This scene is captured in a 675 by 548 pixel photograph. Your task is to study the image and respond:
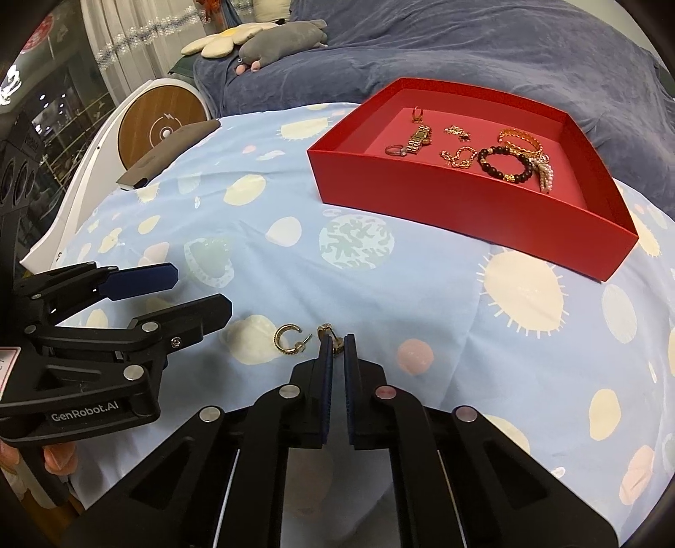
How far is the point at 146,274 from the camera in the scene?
0.135 meters

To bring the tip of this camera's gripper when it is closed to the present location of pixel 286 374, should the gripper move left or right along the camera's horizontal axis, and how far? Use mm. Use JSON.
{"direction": "left", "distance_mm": 28}

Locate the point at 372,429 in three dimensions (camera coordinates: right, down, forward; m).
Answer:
(0.010, 0.044, 0.064)

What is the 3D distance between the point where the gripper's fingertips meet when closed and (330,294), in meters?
0.034

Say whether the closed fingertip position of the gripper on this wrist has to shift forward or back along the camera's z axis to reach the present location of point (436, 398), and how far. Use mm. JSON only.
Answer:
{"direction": "back", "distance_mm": 21}

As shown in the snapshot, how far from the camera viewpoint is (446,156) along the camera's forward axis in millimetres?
217

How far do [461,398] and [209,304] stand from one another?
0.128 meters

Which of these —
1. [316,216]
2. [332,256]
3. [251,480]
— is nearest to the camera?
[251,480]

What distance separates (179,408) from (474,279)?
0.197m

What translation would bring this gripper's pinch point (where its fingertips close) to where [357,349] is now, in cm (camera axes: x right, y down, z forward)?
(0.9, 0.3, 0.1)

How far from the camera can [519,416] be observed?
0.300ft

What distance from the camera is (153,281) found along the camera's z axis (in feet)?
0.462

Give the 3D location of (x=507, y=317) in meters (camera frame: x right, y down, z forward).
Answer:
(0.096, 0.025, 0.123)

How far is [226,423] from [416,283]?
0.400ft

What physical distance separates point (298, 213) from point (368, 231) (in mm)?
61

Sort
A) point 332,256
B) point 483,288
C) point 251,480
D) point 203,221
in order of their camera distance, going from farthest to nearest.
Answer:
1. point 203,221
2. point 332,256
3. point 483,288
4. point 251,480

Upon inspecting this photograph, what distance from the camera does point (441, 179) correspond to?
136 mm

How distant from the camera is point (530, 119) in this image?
22.0 centimetres

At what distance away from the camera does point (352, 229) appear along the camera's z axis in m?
0.178

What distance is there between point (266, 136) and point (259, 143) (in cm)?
1.9

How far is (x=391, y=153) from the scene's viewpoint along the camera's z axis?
23.2cm

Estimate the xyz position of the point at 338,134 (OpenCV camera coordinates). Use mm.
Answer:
(0, -115, 193)

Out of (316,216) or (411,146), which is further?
(411,146)

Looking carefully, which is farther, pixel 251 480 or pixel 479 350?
pixel 479 350

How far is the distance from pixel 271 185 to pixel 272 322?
14.1 centimetres

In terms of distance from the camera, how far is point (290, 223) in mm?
194
